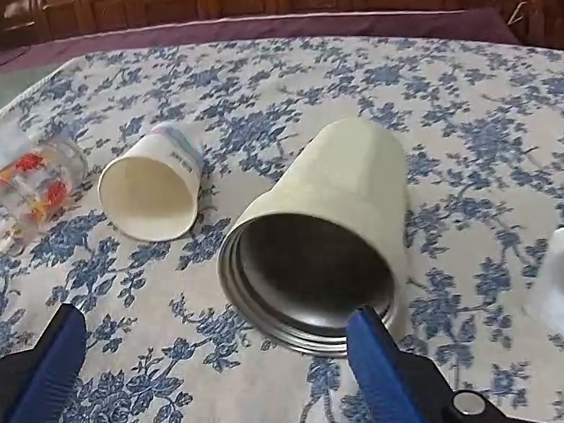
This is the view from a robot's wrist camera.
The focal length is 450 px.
- Jaw opening for the cup @ (148, 190)?
- 8 cm
- How far away from the viewer does the cup @ (148, 190) sit?
- 31 cm
